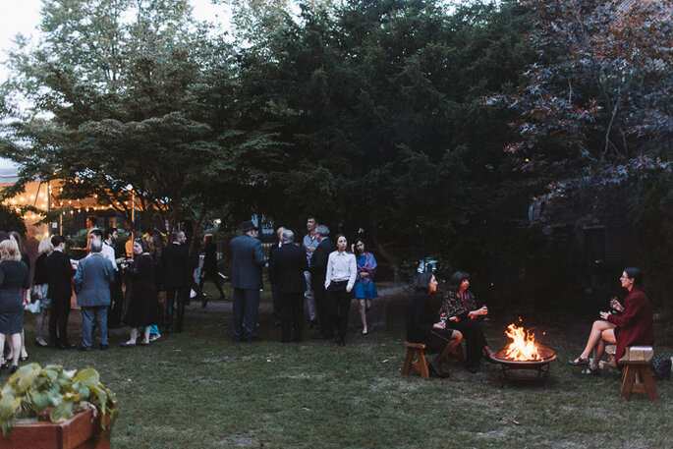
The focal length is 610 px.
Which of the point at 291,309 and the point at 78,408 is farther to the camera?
the point at 291,309

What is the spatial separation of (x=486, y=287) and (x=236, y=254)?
5655 mm

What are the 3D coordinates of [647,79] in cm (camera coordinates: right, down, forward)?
(515, -240, 1005)

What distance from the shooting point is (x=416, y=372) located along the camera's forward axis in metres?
8.48

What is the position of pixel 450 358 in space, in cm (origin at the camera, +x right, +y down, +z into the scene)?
(175, 205, 933)

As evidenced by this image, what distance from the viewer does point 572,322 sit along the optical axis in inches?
478

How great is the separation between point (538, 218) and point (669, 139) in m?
2.82

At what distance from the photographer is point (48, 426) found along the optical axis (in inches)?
109

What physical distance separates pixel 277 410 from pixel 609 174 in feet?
22.0

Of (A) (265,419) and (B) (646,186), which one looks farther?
(B) (646,186)

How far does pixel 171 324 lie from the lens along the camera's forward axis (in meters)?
12.2

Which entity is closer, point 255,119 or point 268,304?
point 255,119

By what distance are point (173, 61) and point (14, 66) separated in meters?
19.4

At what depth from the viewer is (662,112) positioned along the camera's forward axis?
987cm

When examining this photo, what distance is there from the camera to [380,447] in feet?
17.7

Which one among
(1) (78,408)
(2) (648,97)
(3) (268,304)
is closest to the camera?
(1) (78,408)

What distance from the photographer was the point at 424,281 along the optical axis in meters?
8.31

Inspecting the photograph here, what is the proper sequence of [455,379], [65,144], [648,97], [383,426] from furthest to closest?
[65,144]
[648,97]
[455,379]
[383,426]

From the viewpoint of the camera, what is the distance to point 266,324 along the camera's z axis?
13312 millimetres

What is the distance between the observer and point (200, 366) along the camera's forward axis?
8859mm

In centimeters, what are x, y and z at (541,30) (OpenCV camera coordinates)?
(365, -344, 1081)

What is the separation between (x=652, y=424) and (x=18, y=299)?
7.85 m

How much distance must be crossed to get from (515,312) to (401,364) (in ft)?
14.5
